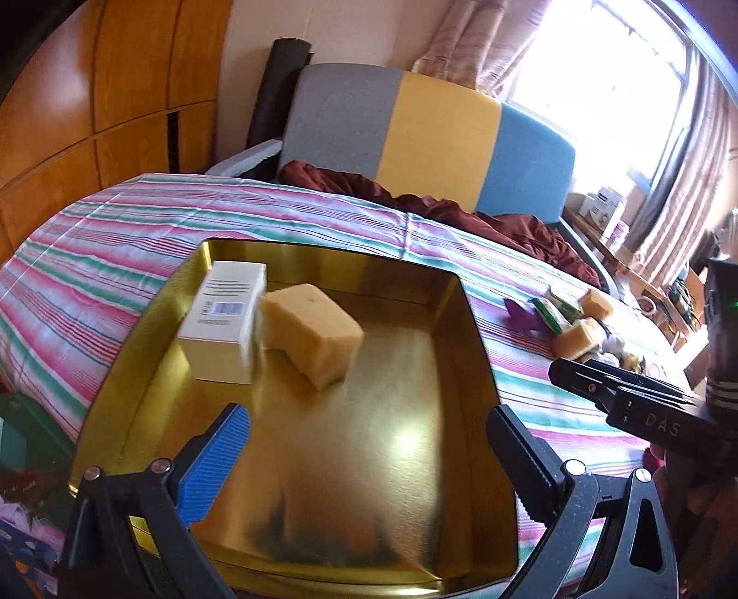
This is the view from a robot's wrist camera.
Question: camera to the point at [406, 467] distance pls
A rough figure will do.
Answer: Its depth is about 19 cm.

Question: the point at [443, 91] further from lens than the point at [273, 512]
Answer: Yes.

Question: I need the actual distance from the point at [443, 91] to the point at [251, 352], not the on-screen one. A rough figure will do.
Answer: My estimate is 105 cm.

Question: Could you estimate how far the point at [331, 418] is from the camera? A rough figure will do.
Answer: The point at [331, 418] sits about 21 cm away.

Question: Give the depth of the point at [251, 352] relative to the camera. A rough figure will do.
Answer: 21 cm from the camera.

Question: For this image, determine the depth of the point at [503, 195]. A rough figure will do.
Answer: Estimated at 89 cm.

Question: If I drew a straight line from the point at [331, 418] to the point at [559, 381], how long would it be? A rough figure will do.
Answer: That's roughly 17 cm.

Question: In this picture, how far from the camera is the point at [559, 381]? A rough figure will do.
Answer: It's about 15 cm away.

